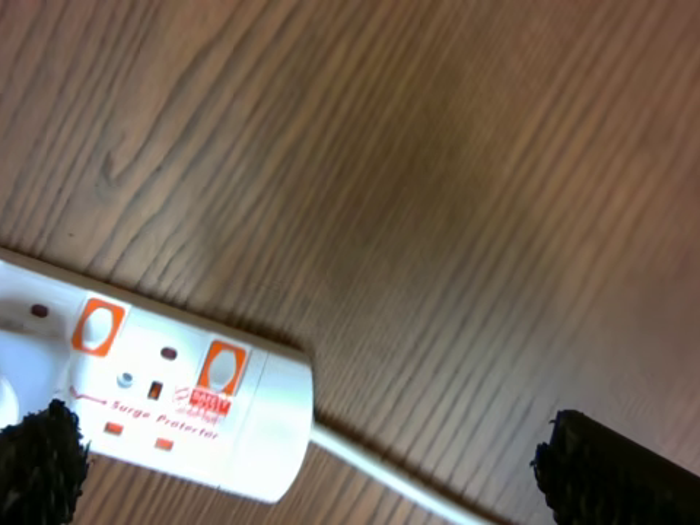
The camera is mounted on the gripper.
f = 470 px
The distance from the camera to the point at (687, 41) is 23.7 centimetres.
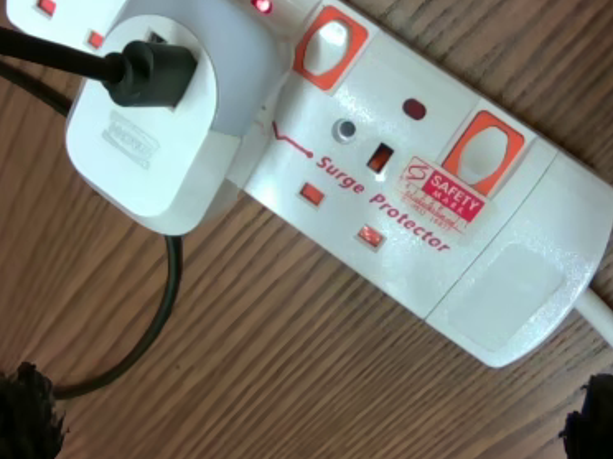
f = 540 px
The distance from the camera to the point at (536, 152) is 14.6 centimetres.
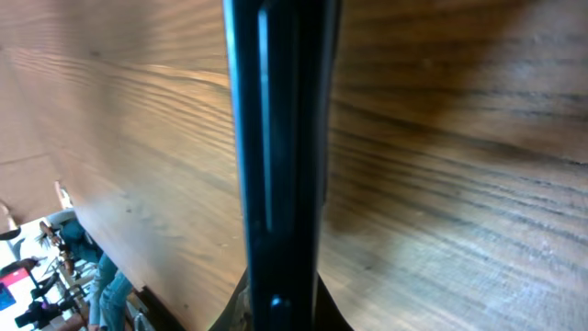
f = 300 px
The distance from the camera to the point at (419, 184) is 11.3 centimetres.
